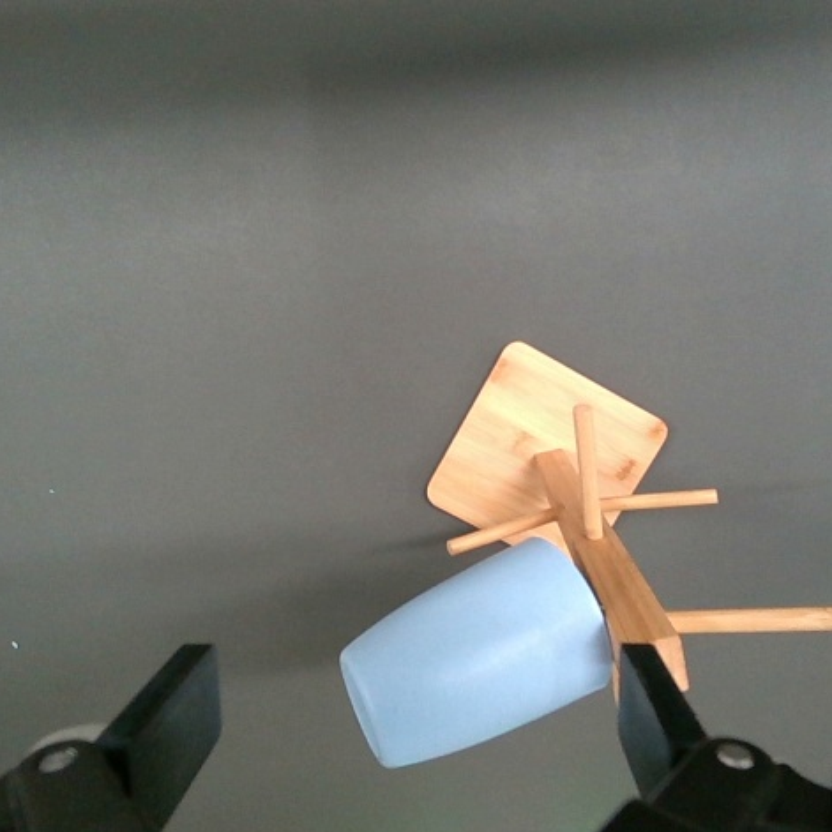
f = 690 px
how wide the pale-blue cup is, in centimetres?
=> 7.0 cm.
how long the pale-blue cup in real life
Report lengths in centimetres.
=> 11.3 cm.
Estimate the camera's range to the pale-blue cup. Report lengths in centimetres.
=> 29.0 cm.
